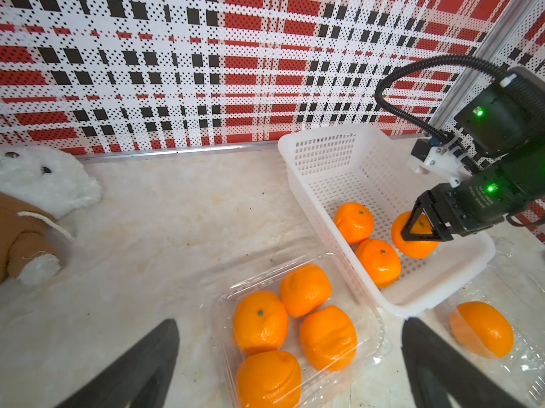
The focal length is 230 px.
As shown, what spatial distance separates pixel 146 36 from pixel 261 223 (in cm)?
35.7

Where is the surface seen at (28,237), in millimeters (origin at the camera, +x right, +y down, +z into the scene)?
(-317, 40, 325)

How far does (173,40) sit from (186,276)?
0.38 m

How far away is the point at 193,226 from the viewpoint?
0.42 metres

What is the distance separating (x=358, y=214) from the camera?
1.344 ft

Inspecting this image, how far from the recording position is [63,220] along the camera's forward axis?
1.304 ft

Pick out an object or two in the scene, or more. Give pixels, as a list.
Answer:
- clear ribbed plastic tray [373, 318]

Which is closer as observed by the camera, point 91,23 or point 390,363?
point 390,363

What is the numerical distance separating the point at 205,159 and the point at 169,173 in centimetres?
8.0

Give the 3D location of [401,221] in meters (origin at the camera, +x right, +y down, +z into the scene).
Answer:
(0.214, 0.027, 0.366)

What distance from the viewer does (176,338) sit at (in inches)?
3.93

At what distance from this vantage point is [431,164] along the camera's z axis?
321 millimetres

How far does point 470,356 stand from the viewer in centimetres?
34.6

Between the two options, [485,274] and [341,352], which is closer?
[341,352]

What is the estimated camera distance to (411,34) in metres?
0.52

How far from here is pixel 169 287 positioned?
0.36 metres

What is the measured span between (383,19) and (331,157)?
0.30 metres
